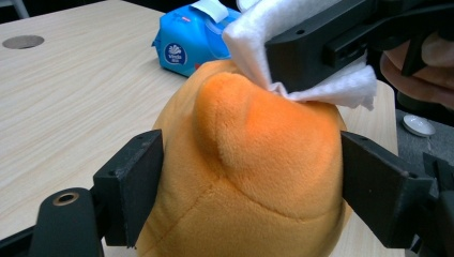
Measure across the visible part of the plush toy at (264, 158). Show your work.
True size ≈ 6.3 cm
Edge pixels: (165, 158), (340, 159)
Size in the image = √((340 − 165)² + (159 − 158)²) = 175 px
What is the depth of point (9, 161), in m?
0.193
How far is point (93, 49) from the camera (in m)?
0.343
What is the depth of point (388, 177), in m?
0.068
